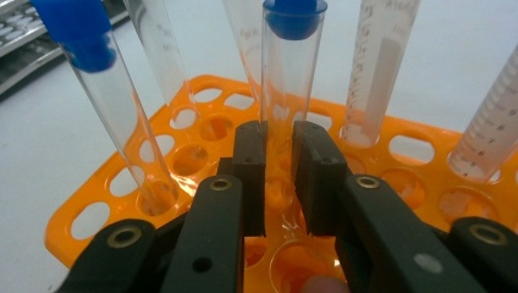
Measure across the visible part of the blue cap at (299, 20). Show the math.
Real size ≈ 1.1 cm
Edges: (266, 20), (318, 20)
Size in pixels = 318 - 266 = 52 px
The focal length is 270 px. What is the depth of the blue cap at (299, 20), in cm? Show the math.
Depth = focal length × real size / size in pixels = 270 × 1.1 / 52 = 5.7 cm
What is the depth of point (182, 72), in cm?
13.2
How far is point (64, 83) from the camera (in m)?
0.287
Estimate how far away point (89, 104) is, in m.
0.255
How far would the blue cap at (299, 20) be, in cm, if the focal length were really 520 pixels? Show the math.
Depth = focal length × real size / size in pixels = 520 × 1.1 / 52 = 11.0 cm
